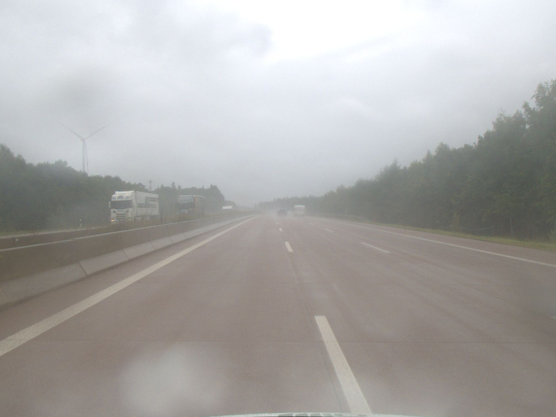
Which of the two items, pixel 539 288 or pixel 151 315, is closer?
pixel 151 315

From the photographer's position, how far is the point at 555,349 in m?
6.18

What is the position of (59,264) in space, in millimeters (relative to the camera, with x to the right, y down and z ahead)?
(-4150, 1013, 10778)

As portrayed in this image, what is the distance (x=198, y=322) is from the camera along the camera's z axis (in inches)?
296

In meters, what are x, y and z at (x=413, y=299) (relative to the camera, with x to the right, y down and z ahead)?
(2.31, 1.49, 9.54)

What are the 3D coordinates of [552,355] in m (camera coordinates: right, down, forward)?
(2.90, 1.48, 5.86)

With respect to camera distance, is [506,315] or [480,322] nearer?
[480,322]

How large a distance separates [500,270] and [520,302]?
5.15 meters

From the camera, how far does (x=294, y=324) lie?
7498 millimetres

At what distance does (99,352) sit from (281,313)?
9.27 feet

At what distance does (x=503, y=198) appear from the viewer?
57154 millimetres

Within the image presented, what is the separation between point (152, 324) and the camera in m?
7.16

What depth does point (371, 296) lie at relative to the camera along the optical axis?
9.70m

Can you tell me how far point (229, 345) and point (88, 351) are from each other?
1484mm

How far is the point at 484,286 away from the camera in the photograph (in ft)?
36.7

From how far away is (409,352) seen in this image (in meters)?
5.94

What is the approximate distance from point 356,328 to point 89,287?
5.60 m

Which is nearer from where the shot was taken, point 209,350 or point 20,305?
point 209,350

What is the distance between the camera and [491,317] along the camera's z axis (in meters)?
7.96

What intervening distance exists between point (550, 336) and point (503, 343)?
814 millimetres

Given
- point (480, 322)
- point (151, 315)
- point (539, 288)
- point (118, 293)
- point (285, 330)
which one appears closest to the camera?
point (285, 330)

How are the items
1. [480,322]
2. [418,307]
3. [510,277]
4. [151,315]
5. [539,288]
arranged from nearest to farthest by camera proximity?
1. [480,322]
2. [151,315]
3. [418,307]
4. [539,288]
5. [510,277]

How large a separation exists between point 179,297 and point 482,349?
515 cm
